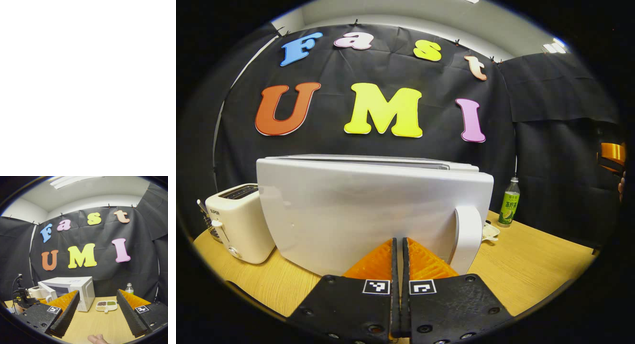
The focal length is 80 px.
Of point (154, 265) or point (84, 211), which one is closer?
point (154, 265)

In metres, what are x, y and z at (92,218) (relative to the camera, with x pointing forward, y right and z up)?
(0.872, 0.093, 0.639)

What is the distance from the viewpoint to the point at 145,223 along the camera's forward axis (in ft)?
2.050

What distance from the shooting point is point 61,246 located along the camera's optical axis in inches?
37.82

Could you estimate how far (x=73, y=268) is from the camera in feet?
2.905

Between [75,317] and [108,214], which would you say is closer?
[75,317]

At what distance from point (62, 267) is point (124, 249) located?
767 mm

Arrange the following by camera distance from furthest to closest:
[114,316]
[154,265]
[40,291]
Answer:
[154,265], [40,291], [114,316]

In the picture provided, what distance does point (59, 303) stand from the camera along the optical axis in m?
0.093

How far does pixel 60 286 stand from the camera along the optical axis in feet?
1.634

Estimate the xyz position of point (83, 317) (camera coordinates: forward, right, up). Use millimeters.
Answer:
(360, -23, -427)

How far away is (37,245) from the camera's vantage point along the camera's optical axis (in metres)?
1.059

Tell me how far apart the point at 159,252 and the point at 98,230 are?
790 millimetres

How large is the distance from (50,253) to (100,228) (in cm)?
77.2

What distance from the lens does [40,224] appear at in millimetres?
1114

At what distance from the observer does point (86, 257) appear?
2.811 ft

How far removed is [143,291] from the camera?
61.2cm

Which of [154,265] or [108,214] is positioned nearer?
[154,265]

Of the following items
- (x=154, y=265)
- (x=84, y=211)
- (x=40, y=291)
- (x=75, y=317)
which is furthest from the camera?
(x=84, y=211)

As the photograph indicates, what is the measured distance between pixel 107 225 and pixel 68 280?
0.823 meters

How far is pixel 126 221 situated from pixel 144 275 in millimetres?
796

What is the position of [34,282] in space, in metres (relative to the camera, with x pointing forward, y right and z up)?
(0.985, -0.830, -0.397)

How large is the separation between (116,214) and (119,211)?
0.324ft
